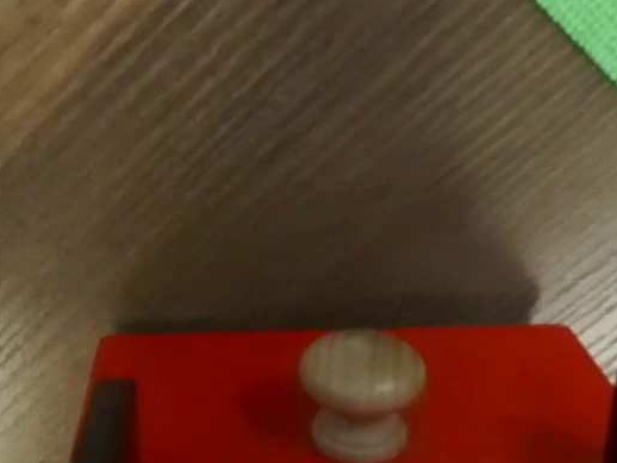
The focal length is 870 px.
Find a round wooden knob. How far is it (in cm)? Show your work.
Location: (359, 364)
Edges: (311, 396), (416, 396)
Apparent size = 416 - 311 = 105 px
Physical size ≈ 2.0 cm
Depth = focal length * physical size / apparent size = 870 * 2.0 / 105 = 16.6 cm
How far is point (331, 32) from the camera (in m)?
0.188
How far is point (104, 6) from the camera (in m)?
0.186
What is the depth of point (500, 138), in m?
0.200
